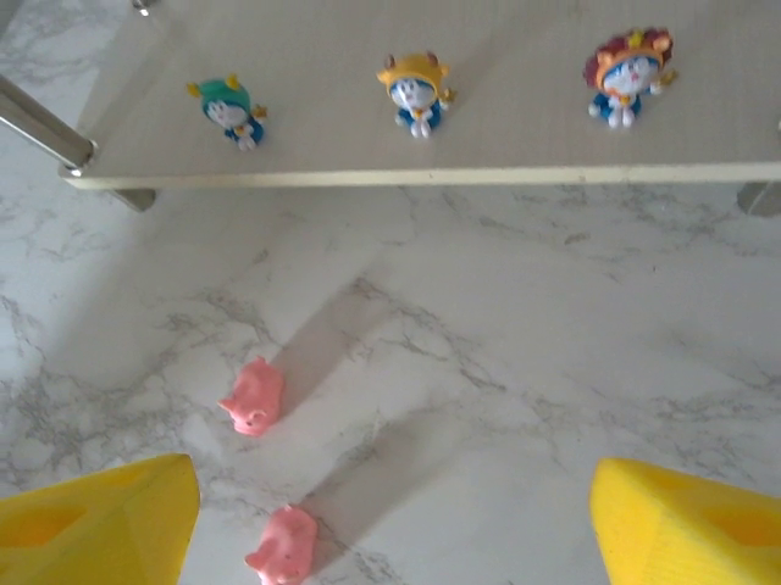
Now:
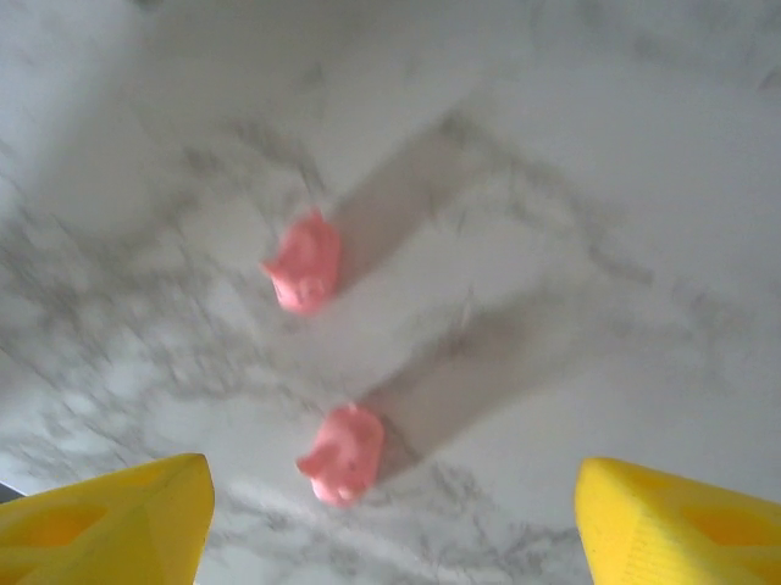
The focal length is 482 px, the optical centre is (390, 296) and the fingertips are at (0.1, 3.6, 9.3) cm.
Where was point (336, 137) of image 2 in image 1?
[278, 300]
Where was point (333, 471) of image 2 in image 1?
[274, 562]
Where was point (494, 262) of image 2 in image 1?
[394, 386]
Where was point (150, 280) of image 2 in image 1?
[140, 419]
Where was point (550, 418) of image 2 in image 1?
[443, 505]
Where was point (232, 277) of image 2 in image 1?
[202, 411]
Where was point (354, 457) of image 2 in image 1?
[289, 548]
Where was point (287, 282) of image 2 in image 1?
[239, 413]
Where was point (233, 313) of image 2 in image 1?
[203, 440]
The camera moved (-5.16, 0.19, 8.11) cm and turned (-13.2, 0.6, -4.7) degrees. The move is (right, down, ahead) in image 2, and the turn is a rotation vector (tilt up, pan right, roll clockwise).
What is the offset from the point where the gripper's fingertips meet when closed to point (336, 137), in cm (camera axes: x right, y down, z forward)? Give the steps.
Same point in image 1: (278, 300)
Lens distortion: small
With the camera's turn undone = (278, 300) rotated by (13.2, -0.6, 4.7) degrees = (274, 177)
Shift in x = 274 - 336 = -62 px
Pixels from centre = 274 - 390 = -116 px
Depth = (focal length * move right - pixels from centre * move ahead) / shift = (482 * (-5.16) - (-116) * 8.11) / (-62) = (-2487.12 - (-940.76)) / (-62) = -1546.36 / (-62) = 24.9 cm
Right of the camera = (x - centre x) * depth / focal length = (336 - 390) * 24.9 / 482 = -2.8 cm
Down from the camera = (y - centre y) * depth / focal length = (137 - 296) * 24.9 / 482 = -8.2 cm
Offset = (right, down, depth) - fingertips = (-2.8, -8.2, 24.9) - (0.1, 3.6, 9.3) = (-2.9, -11.8, 15.6) cm
Between the fingers? no
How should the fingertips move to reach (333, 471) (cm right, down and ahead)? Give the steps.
Same point in image 1: (274, 562)
Lens distortion: small
With the camera's turn undone = (274, 562) rotated by (13.2, -0.6, 4.7) degrees = (264, 423)
Shift in x = 264 - 333 = -69 px
Pixels from centre = 264 - 390 = -126 px
Depth = (focal length * move right - pixels from centre * move ahead) / shift = (482 * (-5.16) - (-126) * 8.11) / (-69) = (-2487.12 - (-1021.86)) / (-69) = -1465.26 / (-69) = 21.2 cm
Right of the camera = (x - centre x) * depth / focal length = (333 - 390) * 21.2 / 482 = -2.5 cm
Down from the camera = (y - centre y) * depth / focal length = (471 - 296) * 21.2 / 482 = 7.7 cm
Offset = (right, down, depth) - fingertips = (-2.5, 7.7, 21.2) - (0.1, 3.6, 9.3) = (-2.6, 4.1, 11.9) cm
Between the fingers? no
